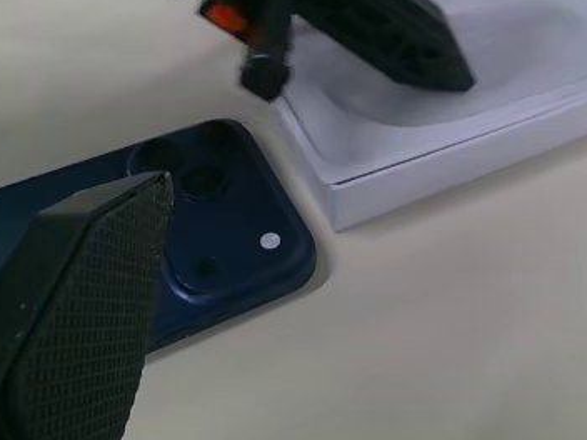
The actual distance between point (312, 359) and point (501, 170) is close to 89 millimetres.
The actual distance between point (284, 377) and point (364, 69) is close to 124 millimetres.
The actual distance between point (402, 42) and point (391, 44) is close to 4 millimetres.
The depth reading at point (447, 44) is 229 millimetres.
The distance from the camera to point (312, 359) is 185 millimetres.
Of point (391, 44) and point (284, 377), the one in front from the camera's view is point (284, 377).
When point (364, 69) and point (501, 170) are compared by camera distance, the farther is point (364, 69).
